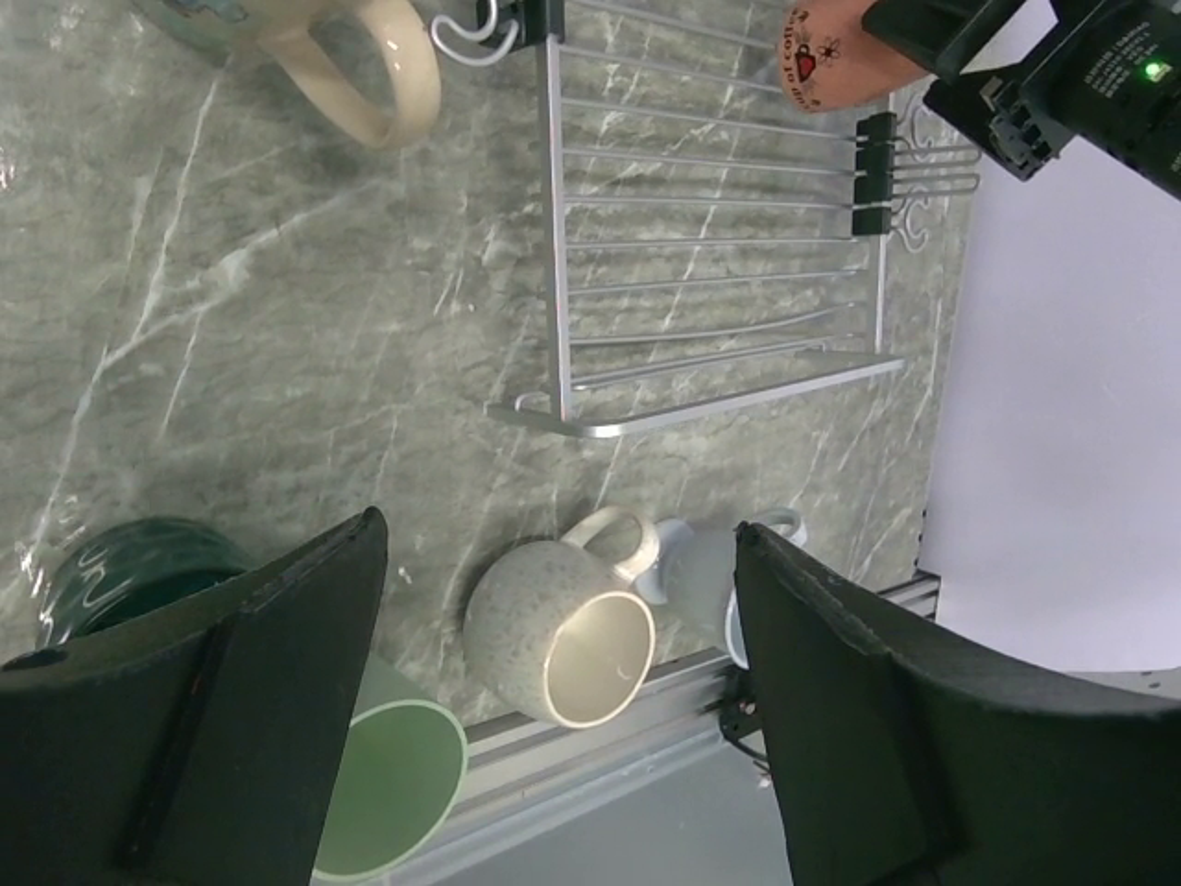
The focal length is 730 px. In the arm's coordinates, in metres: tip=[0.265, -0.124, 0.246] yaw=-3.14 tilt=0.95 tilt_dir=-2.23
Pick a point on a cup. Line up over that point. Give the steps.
Cup: pixel (563, 672)
Going straight down, the gripper lands at: (238, 409)
Offset right in the image ≈ 0.149 m
Offset up in the image ≈ -0.158 m
Image right, in the arm's axes = (cos(yaw), sin(yaw)) = (cos(-3.14), sin(-3.14)) = (-1.000, -0.002)
Image up, in the arm's axes = (-sin(yaw), cos(yaw)) = (0.002, -1.000)
Move = offset right × image right + offset up × image up = 0.149 × (-1.000, -0.002) + (-0.158) × (0.002, -1.000) = (-0.149, 0.158) m
New position = tip + move = (0.265, -0.124) + (-0.149, 0.158) = (0.116, 0.034) m
Length of the move = √((-0.149)² + 0.158²) = 0.217 m
Lined up already (within 0.02 m)? 0.217 ≥ 0.02, so no
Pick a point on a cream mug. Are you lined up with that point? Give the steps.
Cream mug: pixel (272, 26)
Going straight down, the gripper lands at: (238, 409)
Offset right in the image ≈ 0.004 m
Offset up in the image ≈ 0.145 m
Image right, in the arm's axes = (cos(yaw), sin(yaw)) = (cos(-3.14), sin(-3.14)) = (-1.000, -0.002)
Image up, in the arm's axes = (-sin(yaw), cos(yaw)) = (0.002, -1.000)
Move = offset right × image right + offset up × image up = 0.004 × (-1.000, -0.002) + 0.145 × (0.002, -1.000) = (-0.004, -0.145) m
New position = tip + move = (0.265, -0.124) + (-0.004, -0.145) = (0.261, -0.269) m
Length of the move = √((-0.004)² + (-0.145)²) = 0.145 m
Lined up (within 0.02 m)? 0.145 ≥ 0.02, so no
